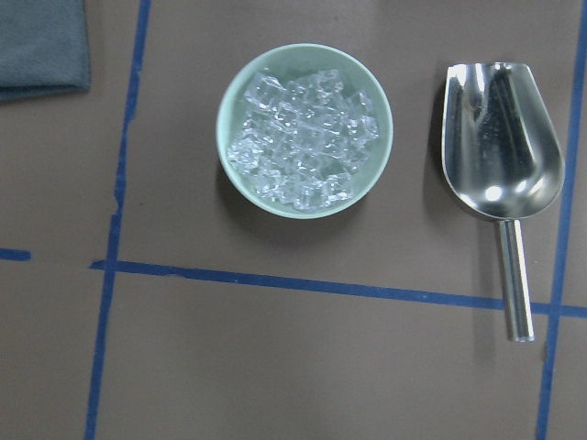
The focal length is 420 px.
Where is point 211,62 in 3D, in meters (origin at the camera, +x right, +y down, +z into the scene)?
(-0.075, -0.141, 0.383)

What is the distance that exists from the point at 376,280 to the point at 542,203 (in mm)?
148

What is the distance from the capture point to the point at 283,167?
1.148 feet

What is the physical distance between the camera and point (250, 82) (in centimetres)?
34.0

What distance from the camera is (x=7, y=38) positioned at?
0.37 metres

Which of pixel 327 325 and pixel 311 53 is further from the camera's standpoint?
pixel 327 325

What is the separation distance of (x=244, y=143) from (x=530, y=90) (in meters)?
0.24

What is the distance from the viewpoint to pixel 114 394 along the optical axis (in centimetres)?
37.8

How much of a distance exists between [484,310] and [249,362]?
21.6 centimetres

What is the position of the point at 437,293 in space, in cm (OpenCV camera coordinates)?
(12.8, 6.8, 38.1)

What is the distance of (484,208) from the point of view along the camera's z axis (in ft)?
1.11

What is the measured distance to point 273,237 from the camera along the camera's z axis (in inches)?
15.00

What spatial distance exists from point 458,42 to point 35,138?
392 millimetres

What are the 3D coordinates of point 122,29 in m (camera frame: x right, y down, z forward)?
(-0.156, -0.171, 0.383)

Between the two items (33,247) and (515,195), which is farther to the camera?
(33,247)

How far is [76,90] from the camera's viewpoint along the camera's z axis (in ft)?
1.25

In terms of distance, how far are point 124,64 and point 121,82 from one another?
1.6 cm

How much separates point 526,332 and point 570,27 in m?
0.28

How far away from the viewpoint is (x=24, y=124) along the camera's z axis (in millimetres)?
381

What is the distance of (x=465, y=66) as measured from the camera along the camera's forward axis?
1.213 ft
